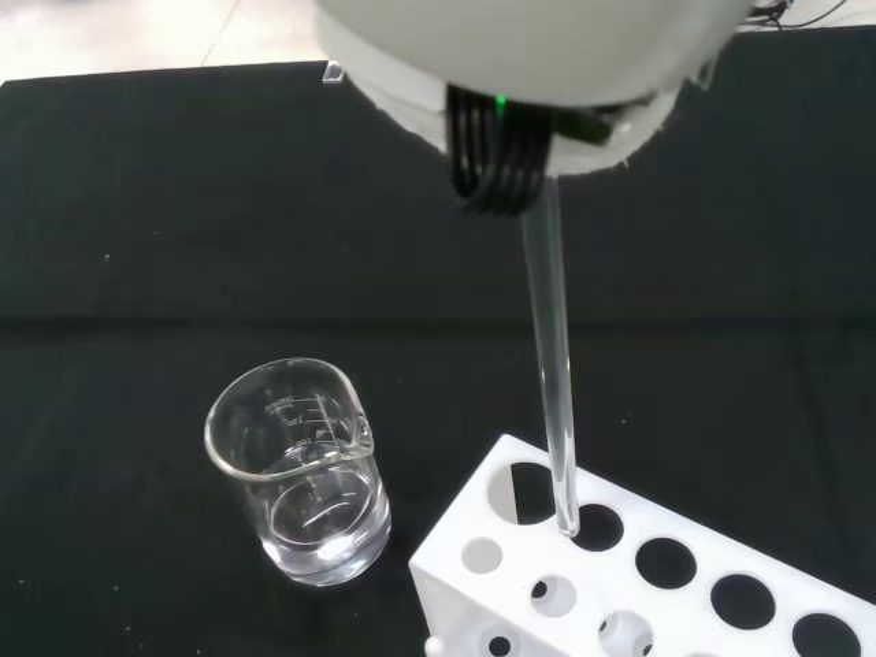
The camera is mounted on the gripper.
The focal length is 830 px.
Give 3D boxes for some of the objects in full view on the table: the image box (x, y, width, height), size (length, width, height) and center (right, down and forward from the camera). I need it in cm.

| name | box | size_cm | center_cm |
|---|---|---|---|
| clear glass beaker | [205, 359, 186, 227] | [6.8, 6.5, 9.8] | [-6.2, 7.1, 40.0] |

